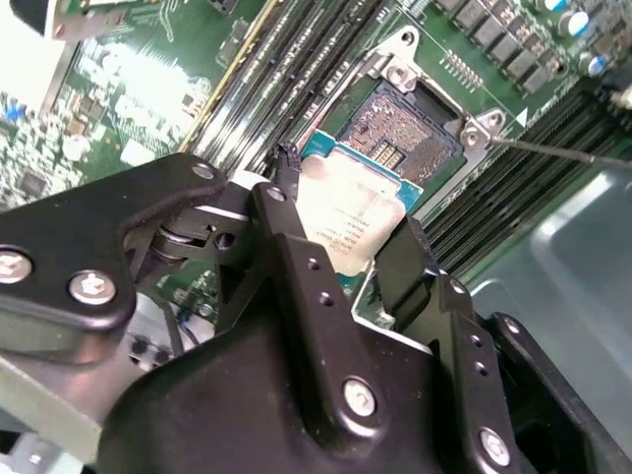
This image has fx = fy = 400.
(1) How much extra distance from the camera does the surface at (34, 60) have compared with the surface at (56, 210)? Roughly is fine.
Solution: 9 centimeters
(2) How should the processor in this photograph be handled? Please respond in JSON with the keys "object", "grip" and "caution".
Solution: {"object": "processor", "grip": "Hold it gently by its edges.", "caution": "Avoid touching the contacts on its underside and guard against static discharge."}
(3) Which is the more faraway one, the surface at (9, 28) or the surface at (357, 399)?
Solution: the surface at (9, 28)
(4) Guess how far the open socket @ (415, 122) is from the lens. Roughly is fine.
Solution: 18 centimeters
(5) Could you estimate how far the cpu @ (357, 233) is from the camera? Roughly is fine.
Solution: 16 centimeters
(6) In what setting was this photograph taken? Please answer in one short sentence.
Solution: The photograph shows a close view of a green circuit board populated with electronic components.
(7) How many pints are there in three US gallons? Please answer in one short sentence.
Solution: There are 24 US pints in three US gallons.
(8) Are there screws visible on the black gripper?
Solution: Yes, several are visible.
